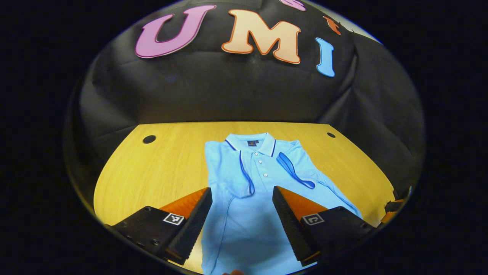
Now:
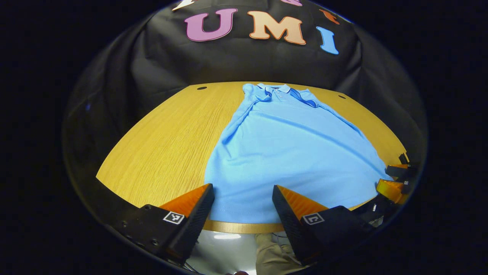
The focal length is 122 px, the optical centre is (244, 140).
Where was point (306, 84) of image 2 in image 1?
[288, 120]
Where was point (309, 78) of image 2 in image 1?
[296, 112]
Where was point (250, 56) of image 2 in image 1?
[218, 82]
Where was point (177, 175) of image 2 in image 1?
out of view
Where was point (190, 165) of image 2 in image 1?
out of view
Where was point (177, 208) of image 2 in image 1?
on the gripper
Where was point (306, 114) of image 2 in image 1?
hidden
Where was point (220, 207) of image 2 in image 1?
out of view
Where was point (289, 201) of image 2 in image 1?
on the gripper
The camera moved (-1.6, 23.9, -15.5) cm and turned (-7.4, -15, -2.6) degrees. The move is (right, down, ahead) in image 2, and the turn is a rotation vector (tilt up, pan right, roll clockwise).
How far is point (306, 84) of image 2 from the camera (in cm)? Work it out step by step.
Same point in image 1: (288, 120)
Lens distortion: too large to triangulate
Estimated depth: about 62.3 cm
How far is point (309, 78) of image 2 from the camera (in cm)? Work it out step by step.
Same point in image 1: (296, 112)
Lens distortion: too large to triangulate
Estimated depth: about 58.7 cm
